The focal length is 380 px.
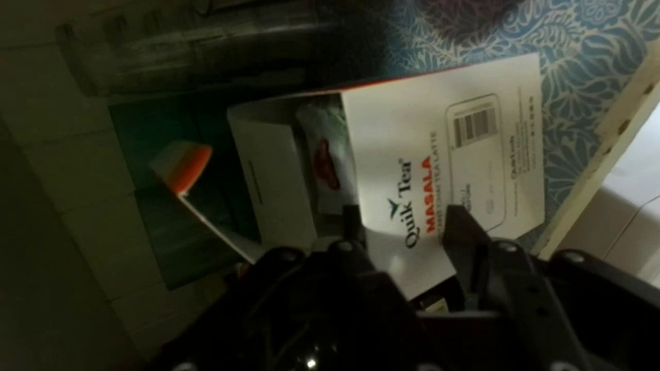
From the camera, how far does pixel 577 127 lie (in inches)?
7.42

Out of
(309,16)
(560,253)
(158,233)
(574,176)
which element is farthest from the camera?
(309,16)

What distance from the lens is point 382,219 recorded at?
0.492 ft

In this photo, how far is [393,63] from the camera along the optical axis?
0.293m

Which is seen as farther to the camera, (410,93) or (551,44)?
(551,44)

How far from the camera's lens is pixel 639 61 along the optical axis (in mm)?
159

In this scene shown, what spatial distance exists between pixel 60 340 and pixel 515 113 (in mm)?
346

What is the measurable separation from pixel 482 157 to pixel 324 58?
233 mm

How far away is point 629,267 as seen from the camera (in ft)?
0.918

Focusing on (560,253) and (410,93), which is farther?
(410,93)

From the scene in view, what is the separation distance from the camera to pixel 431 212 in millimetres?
163

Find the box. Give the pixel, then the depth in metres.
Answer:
(407, 150), 0.151 metres

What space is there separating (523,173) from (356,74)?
19.0 centimetres

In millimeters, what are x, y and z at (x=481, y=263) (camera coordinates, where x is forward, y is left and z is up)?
(131, -52, -27)

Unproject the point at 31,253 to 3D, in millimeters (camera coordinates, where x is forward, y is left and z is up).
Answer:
(282, 224, -49)

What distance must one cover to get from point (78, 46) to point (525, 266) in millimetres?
310

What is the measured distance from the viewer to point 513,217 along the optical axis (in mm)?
196

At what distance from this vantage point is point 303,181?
171 mm
